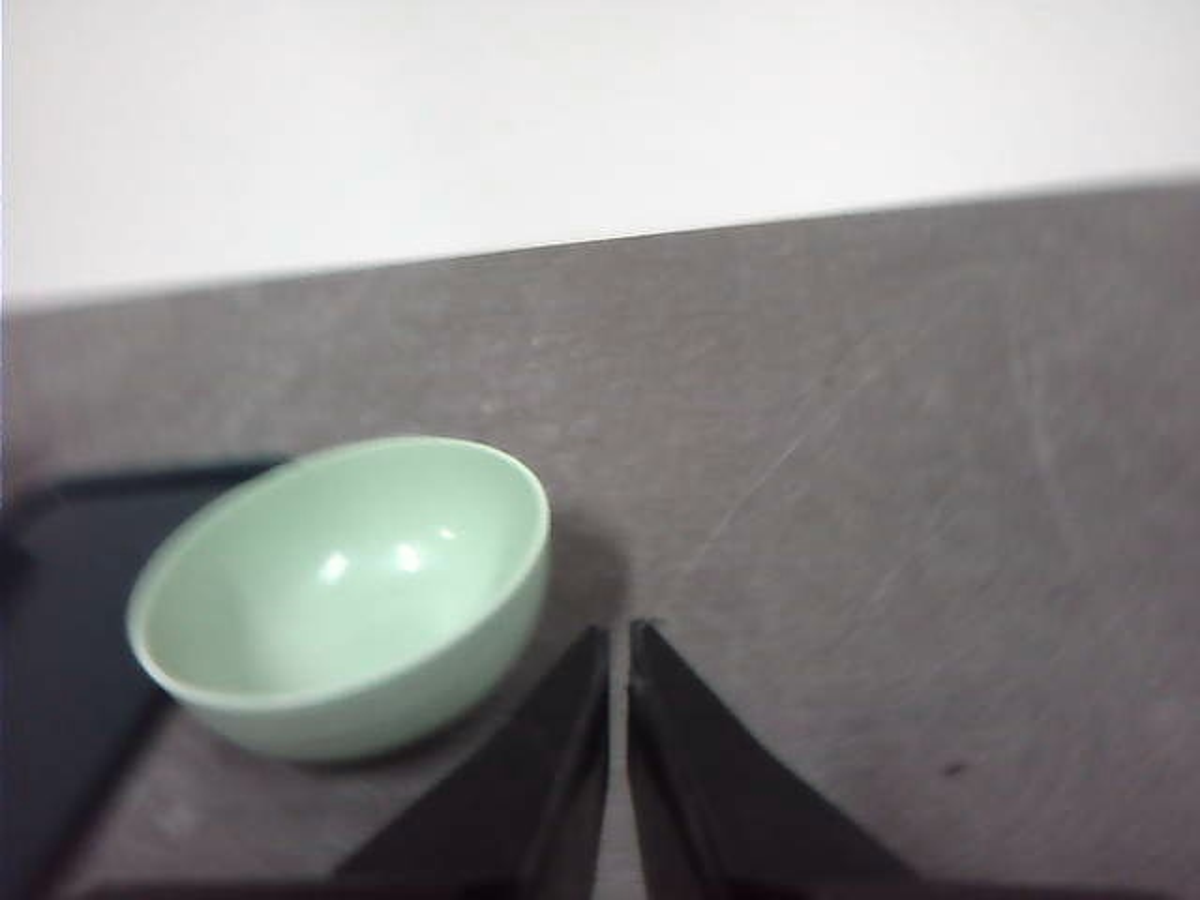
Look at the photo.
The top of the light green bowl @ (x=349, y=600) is 5.4 cm above the tabletop.
